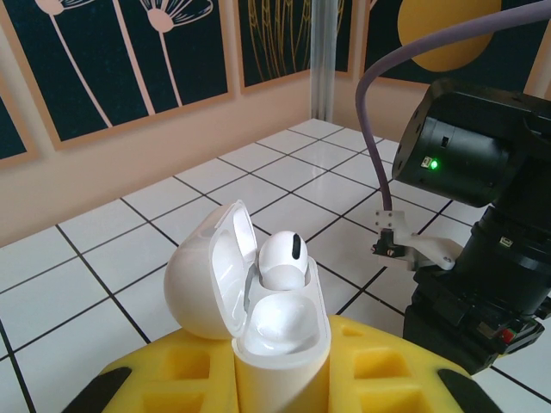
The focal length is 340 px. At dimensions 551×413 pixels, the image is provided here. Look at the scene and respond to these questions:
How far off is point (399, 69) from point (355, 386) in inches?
29.82

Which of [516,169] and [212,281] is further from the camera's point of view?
[516,169]

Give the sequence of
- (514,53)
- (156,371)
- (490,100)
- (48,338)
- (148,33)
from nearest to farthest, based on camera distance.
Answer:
(156,371) → (490,100) → (48,338) → (148,33) → (514,53)

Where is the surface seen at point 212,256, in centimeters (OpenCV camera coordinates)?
(-1.2, 1.0, 6.9)

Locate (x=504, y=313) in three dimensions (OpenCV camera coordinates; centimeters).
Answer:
(14.8, 6.7, 21.6)

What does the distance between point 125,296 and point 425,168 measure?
338 millimetres

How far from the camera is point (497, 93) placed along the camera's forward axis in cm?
20.5

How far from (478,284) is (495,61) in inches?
20.73

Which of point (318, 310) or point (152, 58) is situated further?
point (152, 58)

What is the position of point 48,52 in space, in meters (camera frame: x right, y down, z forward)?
(-0.289, -0.201, 0.432)

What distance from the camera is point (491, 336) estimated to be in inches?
8.22

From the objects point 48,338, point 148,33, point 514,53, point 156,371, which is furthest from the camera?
point 514,53

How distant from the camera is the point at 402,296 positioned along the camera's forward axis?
0.368 metres

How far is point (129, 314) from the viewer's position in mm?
362

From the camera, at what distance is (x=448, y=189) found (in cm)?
21.4

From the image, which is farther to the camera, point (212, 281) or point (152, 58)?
point (152, 58)

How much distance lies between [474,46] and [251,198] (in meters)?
0.477

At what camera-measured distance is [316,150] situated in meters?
0.688

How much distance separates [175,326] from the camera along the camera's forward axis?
347mm

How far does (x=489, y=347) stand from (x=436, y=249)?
7.6 centimetres

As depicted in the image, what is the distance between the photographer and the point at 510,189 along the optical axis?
21.3cm

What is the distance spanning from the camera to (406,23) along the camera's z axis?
656 millimetres

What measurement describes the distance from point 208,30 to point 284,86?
229 mm
